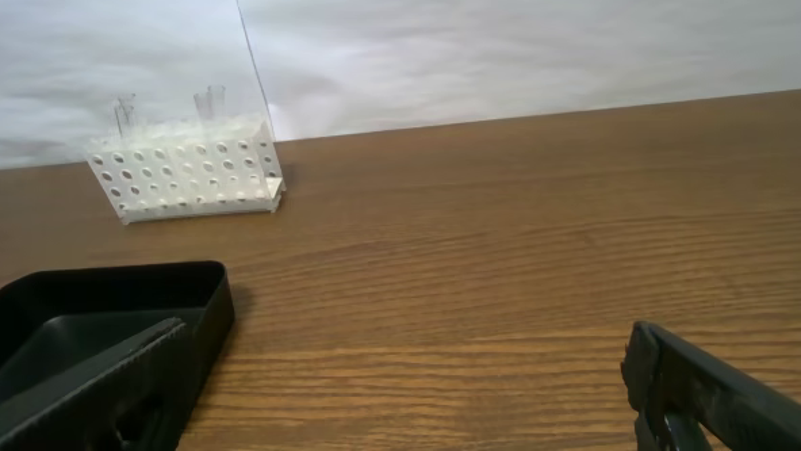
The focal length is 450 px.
Looking at the gripper, is the black tray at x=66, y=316 off to its left or its right?
Left
Tool tip moves 10 inches along its heading. Still short of the black tray afterwards?
Nope
